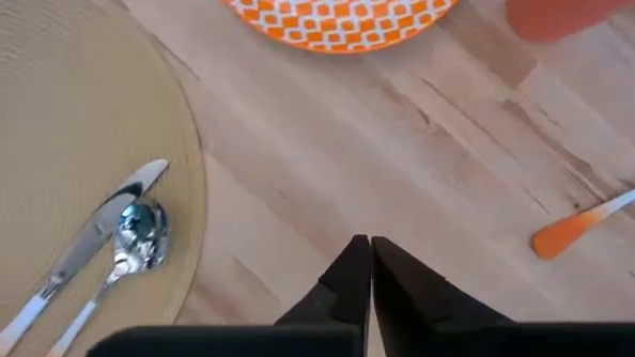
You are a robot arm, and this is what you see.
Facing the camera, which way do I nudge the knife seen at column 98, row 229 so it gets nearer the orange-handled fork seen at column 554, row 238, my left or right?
Left
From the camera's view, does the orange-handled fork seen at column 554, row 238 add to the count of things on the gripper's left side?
No
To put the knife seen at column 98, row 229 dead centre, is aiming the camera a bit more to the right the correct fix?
No
